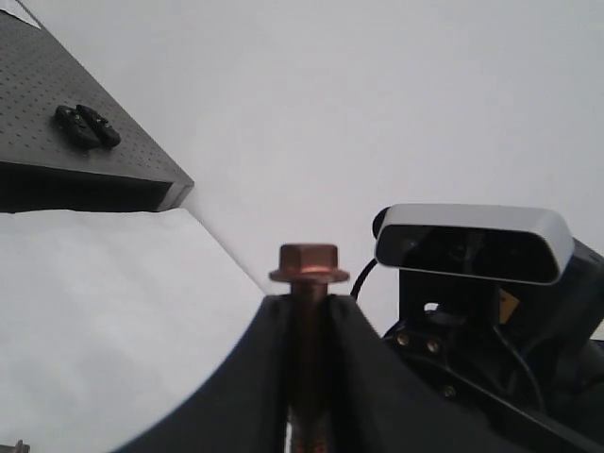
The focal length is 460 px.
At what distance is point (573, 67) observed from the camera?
706 millimetres

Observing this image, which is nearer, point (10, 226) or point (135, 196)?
point (10, 226)

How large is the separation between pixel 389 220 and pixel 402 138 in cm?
63.2

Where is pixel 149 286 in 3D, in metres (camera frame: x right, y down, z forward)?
(-0.228, 0.119, 0.696)

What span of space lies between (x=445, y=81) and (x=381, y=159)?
16.6 centimetres

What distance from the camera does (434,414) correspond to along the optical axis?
0.068 m

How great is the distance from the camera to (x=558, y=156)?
0.718 metres

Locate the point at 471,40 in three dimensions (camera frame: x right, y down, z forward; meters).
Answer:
(0.274, -0.270, 0.762)

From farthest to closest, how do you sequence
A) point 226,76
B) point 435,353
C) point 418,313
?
1. point 226,76
2. point 418,313
3. point 435,353

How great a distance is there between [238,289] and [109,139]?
354 mm

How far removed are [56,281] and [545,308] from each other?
558 mm

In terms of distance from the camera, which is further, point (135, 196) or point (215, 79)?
point (215, 79)

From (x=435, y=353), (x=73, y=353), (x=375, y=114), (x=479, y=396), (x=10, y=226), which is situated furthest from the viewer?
(x=375, y=114)

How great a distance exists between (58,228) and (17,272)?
0.125m

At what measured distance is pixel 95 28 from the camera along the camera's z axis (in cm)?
110.1

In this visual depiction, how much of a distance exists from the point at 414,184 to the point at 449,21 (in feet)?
0.899

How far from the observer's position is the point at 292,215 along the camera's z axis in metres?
0.898

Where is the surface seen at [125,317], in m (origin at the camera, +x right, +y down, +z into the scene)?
(-0.229, 0.144, 0.608)

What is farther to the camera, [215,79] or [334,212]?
[215,79]

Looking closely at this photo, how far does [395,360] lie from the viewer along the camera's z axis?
0.085 meters

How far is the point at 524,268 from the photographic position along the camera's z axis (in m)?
0.177

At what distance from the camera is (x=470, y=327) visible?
20.7cm

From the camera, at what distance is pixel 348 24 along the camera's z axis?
2.773ft
